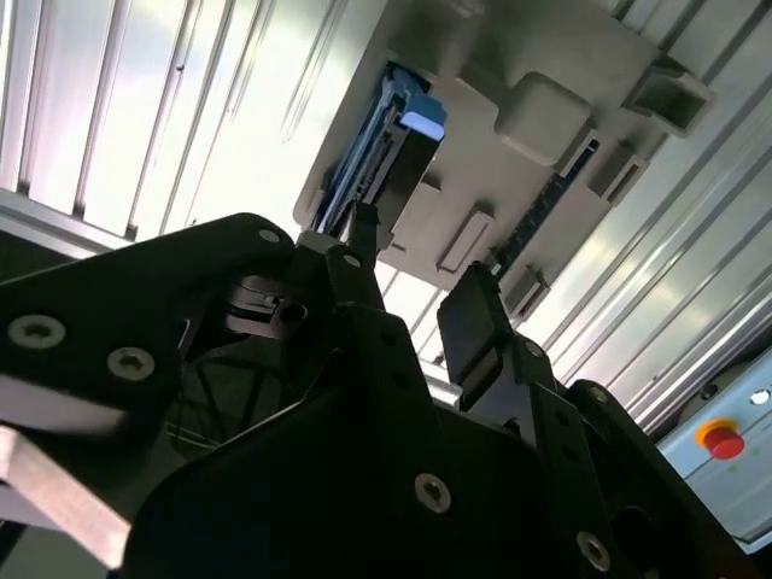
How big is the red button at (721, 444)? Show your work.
Physical size ≈ 2.8 cm
Edge pixels: (711, 455), (735, 432)
Size in pixels = √((735 − 711)² + (455 − 432)²) = 33 px
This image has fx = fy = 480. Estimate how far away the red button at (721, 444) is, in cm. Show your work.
Distance from the camera = focal length × physical size / size in pixels = 480 × 2.8 / 33 = 40.7 cm
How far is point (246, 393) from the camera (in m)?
1.378
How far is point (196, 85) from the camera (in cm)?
31.9
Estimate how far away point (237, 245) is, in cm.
9.8
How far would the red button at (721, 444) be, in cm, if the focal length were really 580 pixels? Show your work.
Distance from the camera = focal length × physical size / size in pixels = 580 × 2.8 / 33 = 49.2 cm
